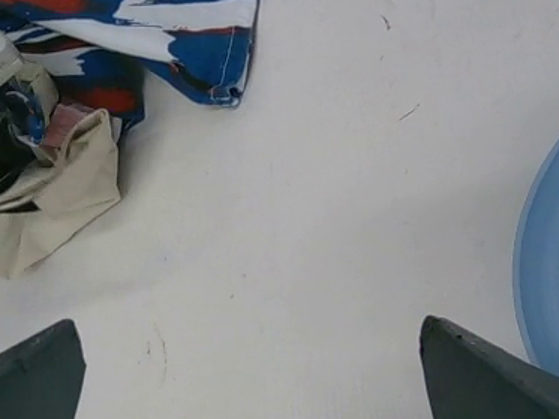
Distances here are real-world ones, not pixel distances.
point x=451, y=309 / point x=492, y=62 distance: 135 mm
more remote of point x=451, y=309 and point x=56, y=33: point x=56, y=33
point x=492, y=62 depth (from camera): 323 mm
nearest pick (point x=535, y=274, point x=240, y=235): point x=535, y=274
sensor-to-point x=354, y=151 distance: 360 mm
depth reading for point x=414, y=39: 360 mm
